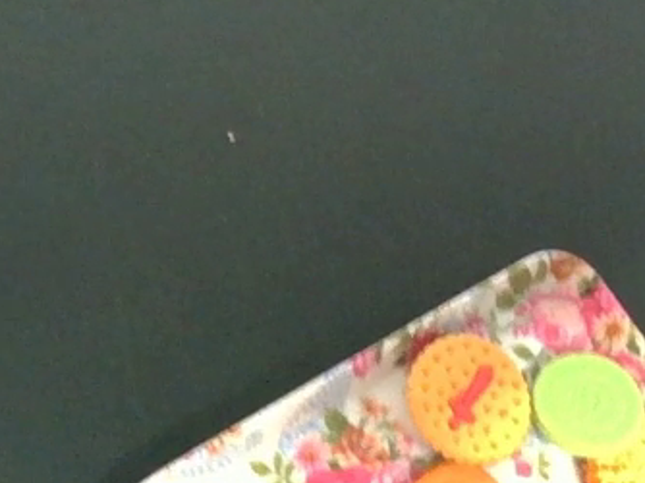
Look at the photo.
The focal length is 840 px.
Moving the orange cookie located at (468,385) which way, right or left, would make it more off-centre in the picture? Right
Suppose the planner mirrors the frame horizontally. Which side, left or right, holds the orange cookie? Left
